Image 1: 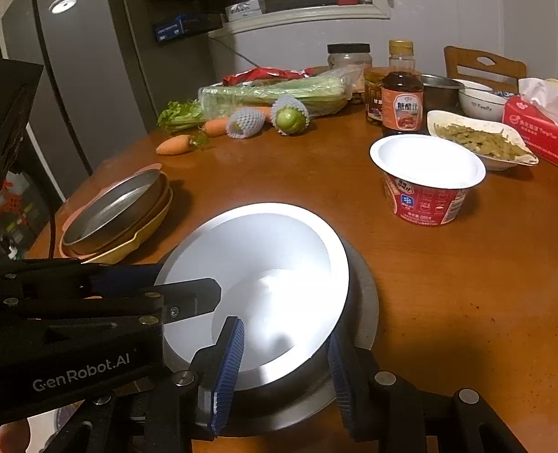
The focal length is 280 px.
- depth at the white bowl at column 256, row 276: 18.2 cm
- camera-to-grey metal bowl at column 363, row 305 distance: 13.0 cm
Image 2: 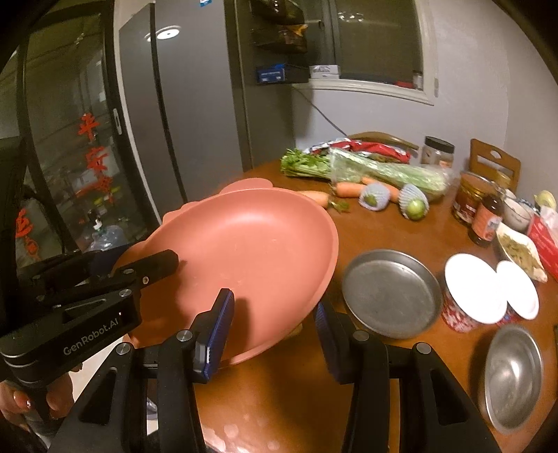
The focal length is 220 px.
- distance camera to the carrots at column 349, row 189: 41.6 cm
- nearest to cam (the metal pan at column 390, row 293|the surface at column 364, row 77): the metal pan at column 390, row 293
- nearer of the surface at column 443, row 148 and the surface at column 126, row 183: the surface at column 443, row 148
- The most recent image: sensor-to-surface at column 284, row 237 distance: 16.1 cm
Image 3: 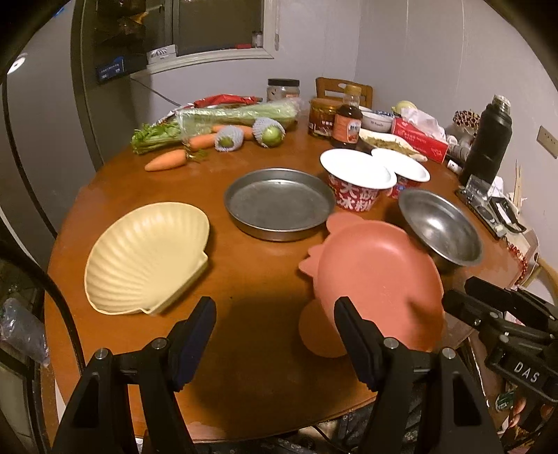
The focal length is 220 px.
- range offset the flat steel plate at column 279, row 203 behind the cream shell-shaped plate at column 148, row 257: 7.7 cm
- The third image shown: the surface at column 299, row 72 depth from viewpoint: 108.9 cm
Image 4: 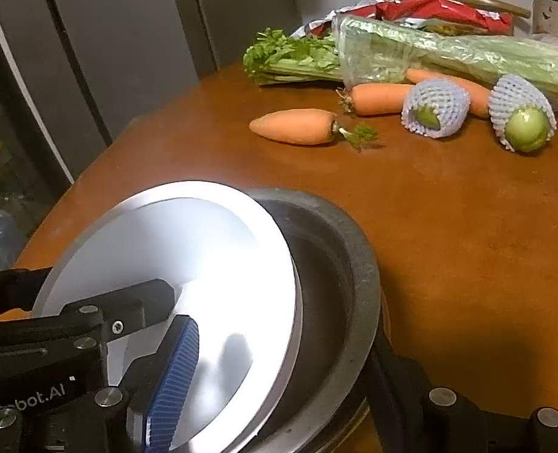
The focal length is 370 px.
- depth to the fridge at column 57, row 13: 85.6 cm
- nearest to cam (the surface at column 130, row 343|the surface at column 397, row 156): the surface at column 130, row 343
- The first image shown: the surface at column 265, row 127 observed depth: 48.9 cm
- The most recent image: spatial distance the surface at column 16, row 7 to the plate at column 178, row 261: 135.3 cm
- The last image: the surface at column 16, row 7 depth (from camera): 87.8 cm
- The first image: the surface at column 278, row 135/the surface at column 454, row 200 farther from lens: the surface at column 278, row 135
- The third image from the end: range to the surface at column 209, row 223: 17.8 cm
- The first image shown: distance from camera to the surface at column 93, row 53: 73.2 cm
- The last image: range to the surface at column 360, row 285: 11.7 cm
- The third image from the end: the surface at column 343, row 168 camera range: 43.5 cm
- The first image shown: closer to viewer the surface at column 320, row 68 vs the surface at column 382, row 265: the surface at column 382, row 265
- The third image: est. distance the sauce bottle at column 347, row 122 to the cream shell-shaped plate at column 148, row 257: 42.9 cm
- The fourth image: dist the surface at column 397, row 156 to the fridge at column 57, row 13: 112.2 cm
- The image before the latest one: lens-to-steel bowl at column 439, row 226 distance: 25.5 cm
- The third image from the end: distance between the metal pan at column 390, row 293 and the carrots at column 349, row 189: 24.4 cm
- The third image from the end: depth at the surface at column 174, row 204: 133.8 cm
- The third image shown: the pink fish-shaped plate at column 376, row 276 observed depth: 19.7 cm
